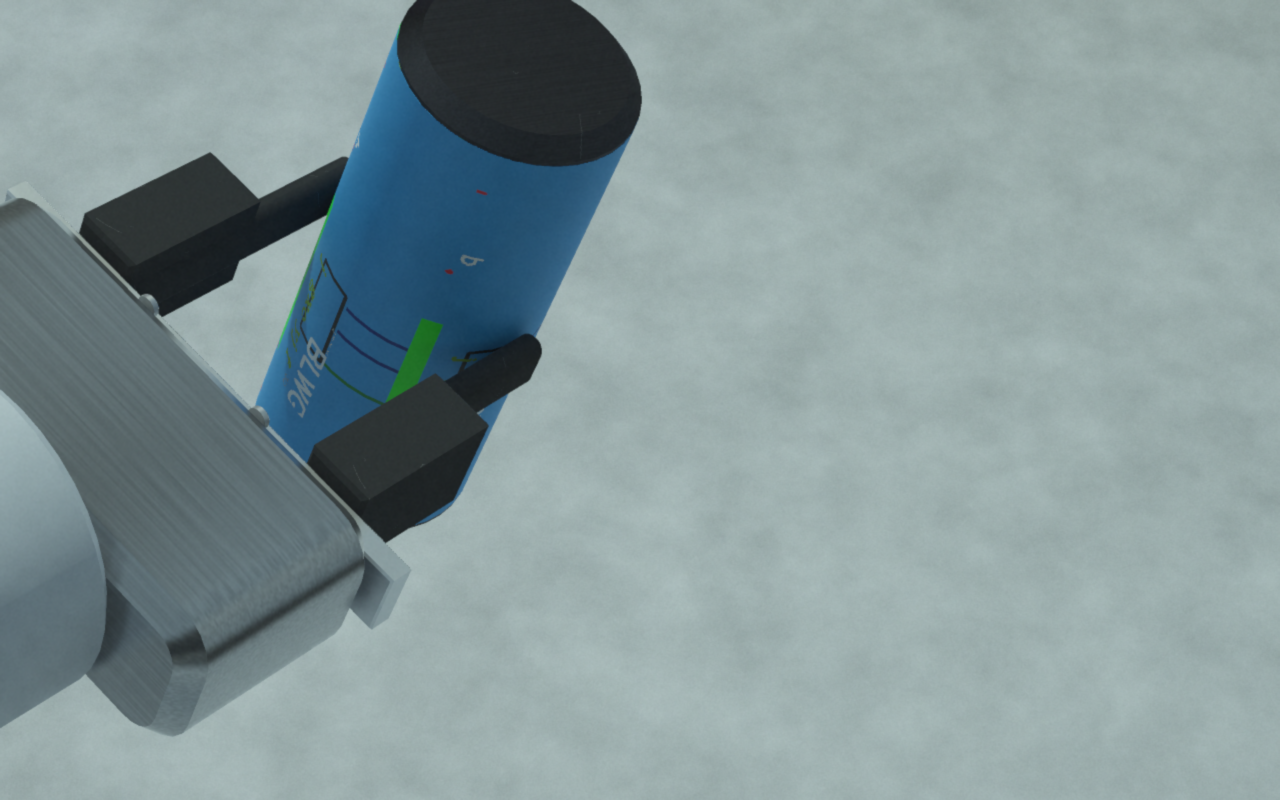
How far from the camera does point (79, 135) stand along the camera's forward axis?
1.80 meters

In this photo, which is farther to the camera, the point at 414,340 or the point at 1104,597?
the point at 1104,597

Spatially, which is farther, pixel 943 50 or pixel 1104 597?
pixel 943 50

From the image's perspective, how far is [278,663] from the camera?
60.6 cm

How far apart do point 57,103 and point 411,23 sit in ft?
4.04

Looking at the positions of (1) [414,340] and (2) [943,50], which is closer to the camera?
(1) [414,340]

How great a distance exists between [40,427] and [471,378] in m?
0.10

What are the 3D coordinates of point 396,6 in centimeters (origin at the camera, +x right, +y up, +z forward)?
(-14.9, 24.1, 188.1)

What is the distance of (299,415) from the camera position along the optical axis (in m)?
0.69

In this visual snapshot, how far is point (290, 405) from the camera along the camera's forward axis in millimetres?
693

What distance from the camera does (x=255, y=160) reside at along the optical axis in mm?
1792

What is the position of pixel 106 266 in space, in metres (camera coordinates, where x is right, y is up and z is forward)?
(-0.111, 0.028, 0.637)

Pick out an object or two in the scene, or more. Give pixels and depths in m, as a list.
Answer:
- can (453,207): 0.630 m

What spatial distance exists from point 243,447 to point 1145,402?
1.13m

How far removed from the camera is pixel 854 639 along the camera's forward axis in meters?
1.57

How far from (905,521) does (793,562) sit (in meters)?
0.07

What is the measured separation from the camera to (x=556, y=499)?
1.63 m

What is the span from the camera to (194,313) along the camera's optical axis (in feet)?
5.62
